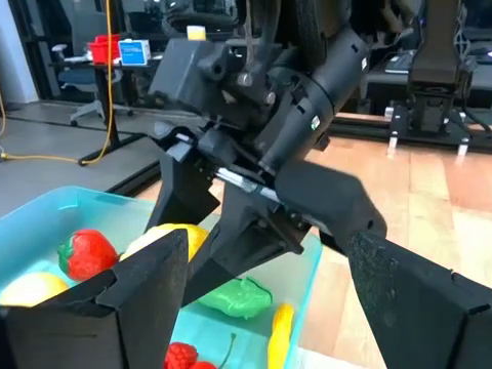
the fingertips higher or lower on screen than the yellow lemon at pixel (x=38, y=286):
higher
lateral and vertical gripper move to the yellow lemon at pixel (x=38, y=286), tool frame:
left by 153 millimetres; down by 89 millimetres
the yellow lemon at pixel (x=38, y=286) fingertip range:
202 millimetres
